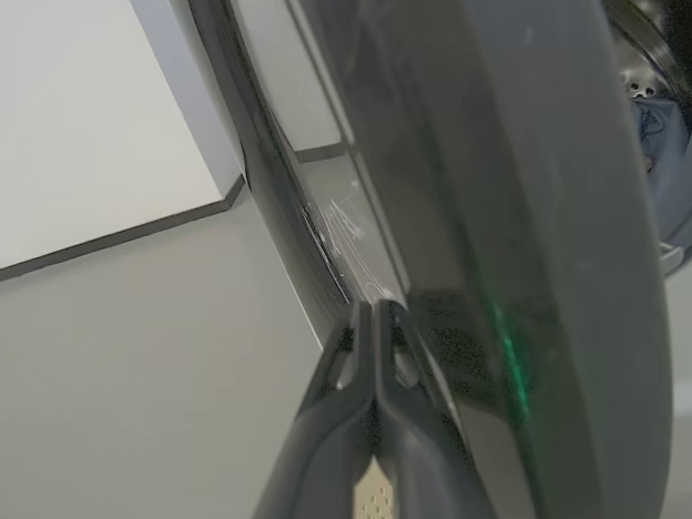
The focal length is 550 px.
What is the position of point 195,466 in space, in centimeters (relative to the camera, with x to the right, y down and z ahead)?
(-20.1, 28.0, 75.0)

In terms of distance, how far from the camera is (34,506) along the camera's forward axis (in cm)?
78.6

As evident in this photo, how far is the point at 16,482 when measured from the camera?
0.84m

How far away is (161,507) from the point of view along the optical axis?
705 mm

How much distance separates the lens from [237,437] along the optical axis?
2.536 feet

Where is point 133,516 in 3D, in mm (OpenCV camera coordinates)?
(-268, 326, 706)

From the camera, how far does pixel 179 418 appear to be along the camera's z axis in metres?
0.85

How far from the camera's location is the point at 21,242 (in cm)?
156.0

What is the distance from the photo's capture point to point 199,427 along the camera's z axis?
0.82 m

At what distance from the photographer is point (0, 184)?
4.856 feet

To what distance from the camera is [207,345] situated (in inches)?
39.53

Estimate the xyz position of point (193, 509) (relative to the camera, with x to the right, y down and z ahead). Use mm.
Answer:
(-186, 308, 686)
